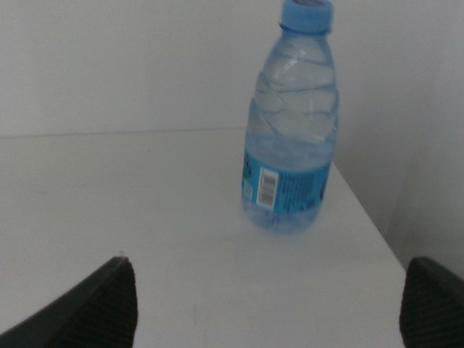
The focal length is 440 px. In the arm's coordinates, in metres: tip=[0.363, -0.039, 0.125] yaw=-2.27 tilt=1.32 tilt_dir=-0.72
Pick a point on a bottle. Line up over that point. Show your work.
Bottle: at (270, 192)
Where the gripper would land: below the image
Gap right in the image ~ 0.018 m
Gap up in the image ~ 0.167 m
Image right, in the arm's axes = (cos(yaw), sin(yaw)) = (cos(-2.27), sin(-2.27)) = (-0.644, -0.765)
Image up, in the arm's axes = (-sin(yaw), cos(yaw)) = (0.765, -0.644)
Move = gap right * image right + gap up * image up = 0.018 * (-0.644, -0.765) + 0.167 * (0.765, -0.644) = (0.116, -0.121) m
New position = tip + move = (0.363, -0.039) + (0.116, -0.121) = (0.479, -0.160) m
Length of the move = sqrt(0.116**2 + (-0.121)**2) = 0.168 m
Lined up to begin with (within 0.02 m)? 0.168 >= 0.02, so no
